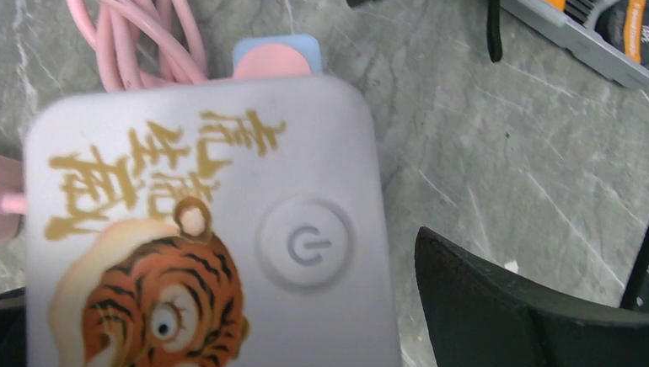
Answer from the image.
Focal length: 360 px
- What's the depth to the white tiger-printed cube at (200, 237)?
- Approx. 0.05 m.
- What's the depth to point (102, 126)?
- Approx. 0.05 m.
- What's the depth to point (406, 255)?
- Approx. 0.21 m.
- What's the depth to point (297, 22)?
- Approx. 0.21 m.
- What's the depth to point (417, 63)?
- Approx. 0.22 m.
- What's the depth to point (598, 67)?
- Approx. 0.23 m.
